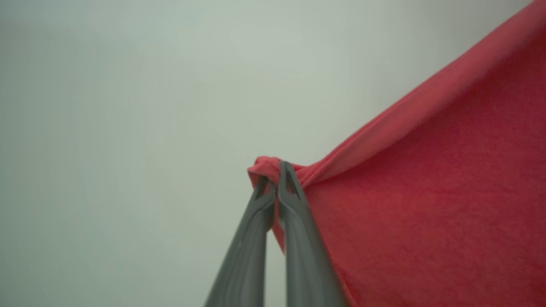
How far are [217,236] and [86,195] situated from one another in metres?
0.345

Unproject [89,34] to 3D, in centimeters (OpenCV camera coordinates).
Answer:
(-55.5, -38.8, 58.5)

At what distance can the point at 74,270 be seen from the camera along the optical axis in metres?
0.439

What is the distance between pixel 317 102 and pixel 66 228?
0.702 metres

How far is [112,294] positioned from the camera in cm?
44.7

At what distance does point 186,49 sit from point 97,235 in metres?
0.547

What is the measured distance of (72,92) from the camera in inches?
22.08

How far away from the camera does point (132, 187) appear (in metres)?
0.535

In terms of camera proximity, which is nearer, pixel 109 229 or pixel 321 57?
pixel 109 229

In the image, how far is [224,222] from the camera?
20.98 inches

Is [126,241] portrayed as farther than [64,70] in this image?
No

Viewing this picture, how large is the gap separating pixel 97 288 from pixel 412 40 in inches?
42.57

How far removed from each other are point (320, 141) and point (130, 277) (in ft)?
1.923

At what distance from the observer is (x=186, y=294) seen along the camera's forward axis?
492mm

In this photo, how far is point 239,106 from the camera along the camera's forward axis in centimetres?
58.0

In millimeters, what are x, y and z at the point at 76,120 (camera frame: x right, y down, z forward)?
(-548, -120, 551)

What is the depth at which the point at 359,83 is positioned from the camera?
602 mm

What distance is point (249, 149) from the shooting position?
56.5 centimetres

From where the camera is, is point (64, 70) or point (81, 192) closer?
point (81, 192)

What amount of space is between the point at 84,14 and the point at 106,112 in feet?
1.118

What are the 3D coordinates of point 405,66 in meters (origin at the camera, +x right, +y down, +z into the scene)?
(0.398, -0.293, 0.612)
